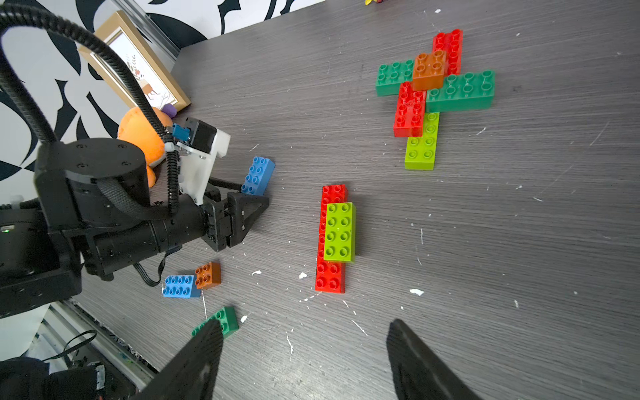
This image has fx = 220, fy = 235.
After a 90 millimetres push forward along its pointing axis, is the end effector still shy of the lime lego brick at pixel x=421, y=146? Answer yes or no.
Yes.
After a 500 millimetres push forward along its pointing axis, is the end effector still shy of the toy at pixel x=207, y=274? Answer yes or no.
No.
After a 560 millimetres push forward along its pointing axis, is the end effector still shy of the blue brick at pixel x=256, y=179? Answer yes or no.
No.
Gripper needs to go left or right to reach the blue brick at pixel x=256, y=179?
Left, that's it.
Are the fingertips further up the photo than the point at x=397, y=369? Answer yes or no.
Yes.
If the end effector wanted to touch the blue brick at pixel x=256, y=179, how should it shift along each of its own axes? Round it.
The gripper should go 9 centimetres to the left, 5 centimetres down and 28 centimetres forward.
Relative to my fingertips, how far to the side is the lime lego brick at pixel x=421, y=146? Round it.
Just about 13 centimetres to the right.
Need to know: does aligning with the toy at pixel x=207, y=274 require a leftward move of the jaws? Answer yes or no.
Yes.
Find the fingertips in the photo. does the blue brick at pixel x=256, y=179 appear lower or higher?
In the photo, the blue brick at pixel x=256, y=179 appears higher than the fingertips.
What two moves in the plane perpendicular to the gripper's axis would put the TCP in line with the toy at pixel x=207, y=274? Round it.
In the gripper's own frame, pointing the fingers straight at the toy at pixel x=207, y=274 calls for a shift of 16 centimetres to the left and 16 centimetres down.
